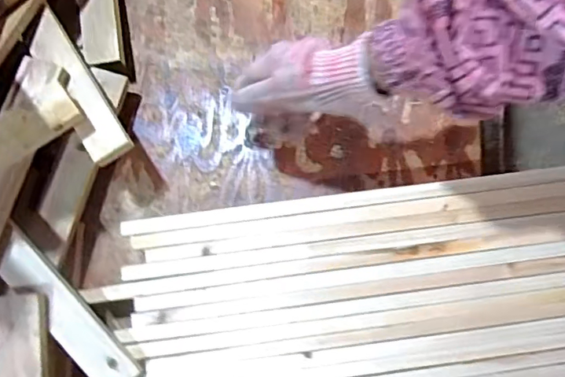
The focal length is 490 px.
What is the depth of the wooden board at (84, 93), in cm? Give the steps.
Endpoints: (40, 17), (119, 158)
Actual span ≈ 16.7 cm
Span in pixels = √((119 − 40)² + (158 − 17)²) = 162 px
Depth = focal length × actual span ÷ span in pixels = 490 × 16.7 ÷ 162 = 50.5 cm
